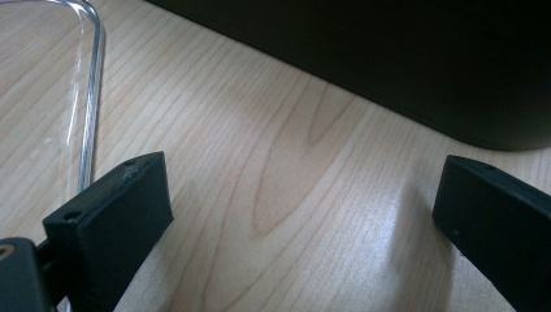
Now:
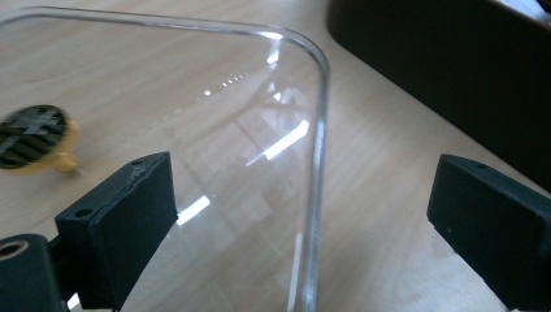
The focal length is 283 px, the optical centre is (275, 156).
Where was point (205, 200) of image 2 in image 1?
out of view
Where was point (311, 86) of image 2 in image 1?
[84, 54]
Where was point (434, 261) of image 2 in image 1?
[254, 240]
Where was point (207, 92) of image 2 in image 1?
out of view
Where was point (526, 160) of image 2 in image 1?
[349, 75]
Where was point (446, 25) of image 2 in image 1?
out of view
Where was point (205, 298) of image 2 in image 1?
out of view
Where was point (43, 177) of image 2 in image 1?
out of view
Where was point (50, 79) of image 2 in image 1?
out of view
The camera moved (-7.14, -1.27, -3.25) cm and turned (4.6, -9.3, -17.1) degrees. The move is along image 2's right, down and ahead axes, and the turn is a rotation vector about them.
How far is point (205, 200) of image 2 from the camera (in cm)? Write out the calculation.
In image 1: out of view, so can't triangulate
Depth ≈ 13.8 cm
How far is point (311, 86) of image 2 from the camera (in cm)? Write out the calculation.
In image 1: (84, 54)
Lens distortion: small
Without the rotation = (84, 54) rotated by (-4.6, 9.3, 17.1) degrees = (179, 46)
Shift in x = 179 - 311 = -132 px
Pixels from centre = 179 - 275 = -96 px
Depth = (focal length · move right - pixels from centre · move ahead) / shift = (283 · (-7.14) - (-96) · (-3.25)) / (-132) = (-2020.62 - 312) / (-132) = -2332.62 / (-132) = 17.7 cm
